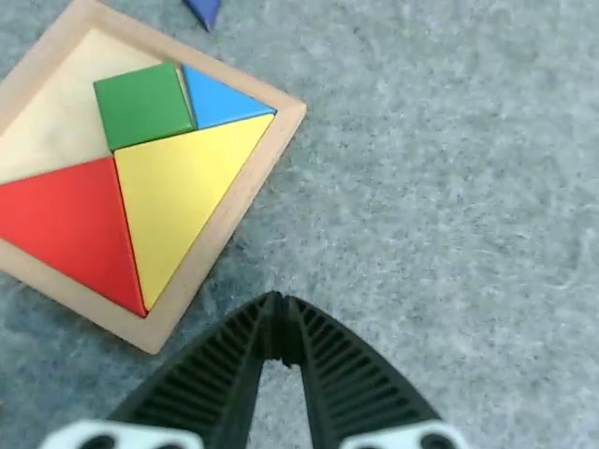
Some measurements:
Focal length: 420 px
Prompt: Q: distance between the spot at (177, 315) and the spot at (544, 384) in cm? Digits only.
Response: 14.2

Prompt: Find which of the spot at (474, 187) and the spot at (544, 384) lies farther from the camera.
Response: spot at (474, 187)

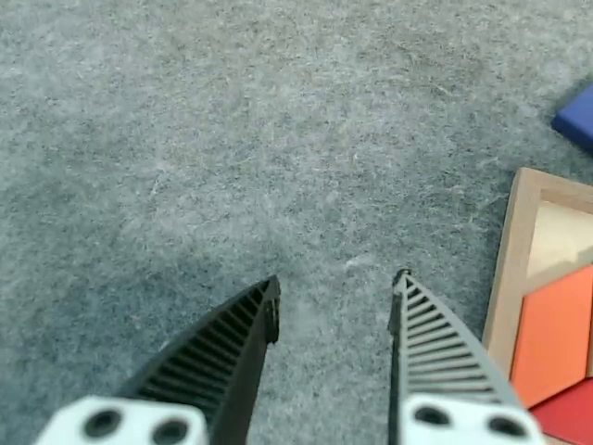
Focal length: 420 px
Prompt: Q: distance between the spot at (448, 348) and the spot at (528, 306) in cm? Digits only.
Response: 9.6

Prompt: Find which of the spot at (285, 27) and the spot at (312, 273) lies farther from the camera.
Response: spot at (285, 27)

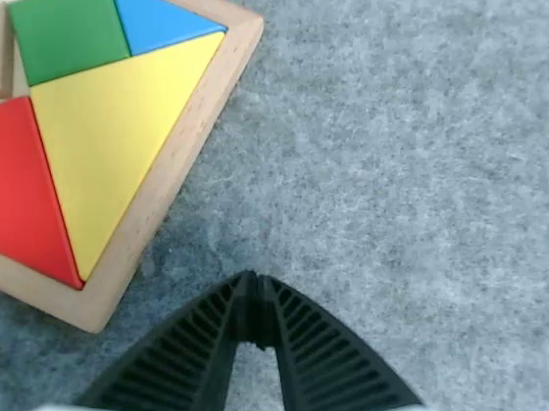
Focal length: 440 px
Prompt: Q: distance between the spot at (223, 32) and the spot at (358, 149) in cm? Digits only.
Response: 6.2

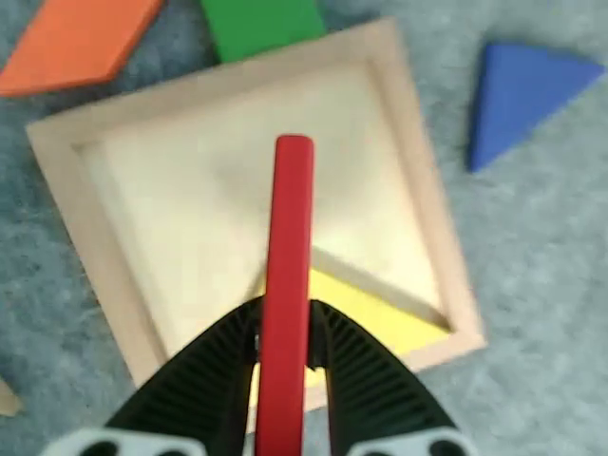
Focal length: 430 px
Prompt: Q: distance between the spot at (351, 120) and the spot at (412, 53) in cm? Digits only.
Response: 3.3

